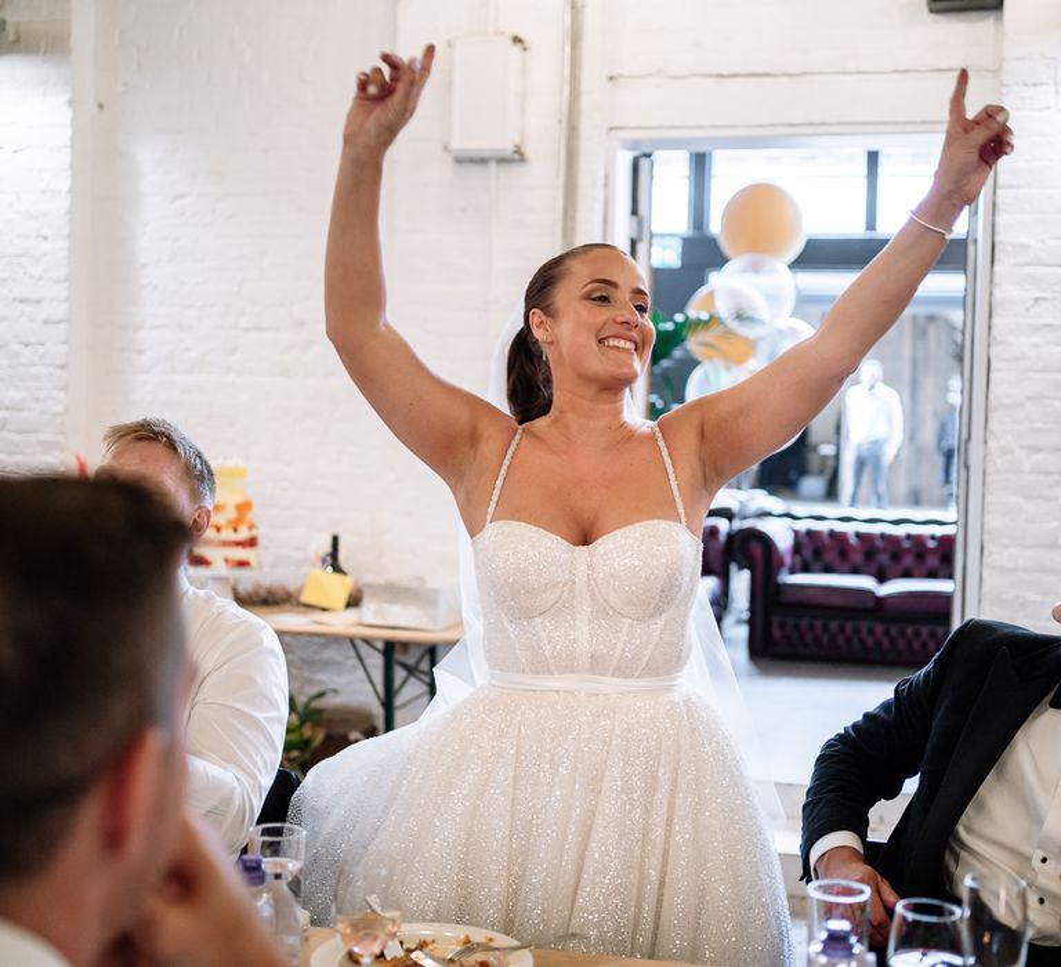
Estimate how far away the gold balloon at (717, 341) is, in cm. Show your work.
Endpoints: (687, 341), (754, 347)
True size ≈ 38.0 cm
Size in the image = √((754 − 687)² + (347 − 341)²) = 67 px
Focal length ≈ 1320 px
Depth = focal length × true size / size in the image = 1320 × 38.0 / 67 = 748.7 cm
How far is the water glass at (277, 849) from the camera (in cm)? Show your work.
Endpoints: (295, 824), (296, 897)
True size ≈ 8.0 cm
Size in the image = √((296 − 295)² + (897 − 824)²) = 73 px
Depth = focal length × true size / size in the image = 1320 × 8.0 / 73 = 144.7 cm
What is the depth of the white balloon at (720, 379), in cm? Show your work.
Endpoints: (685, 387), (746, 366)
True size ≈ 41.1 cm
Size in the image = √((746 − 685)² + (387 − 366)²) = 65 px
Depth = focal length × true size / size in the image = 1320 × 41.1 / 65 = 834.6 cm
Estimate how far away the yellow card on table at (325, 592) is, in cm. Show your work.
Endpoints: (303, 584), (350, 595)
True size ≈ 17.9 cm
Size in the image = √((350 − 303)² + (595 − 584)²) = 48 px
Depth = focal length × true size / size in the image = 1320 × 17.9 / 48 = 492.2 cm
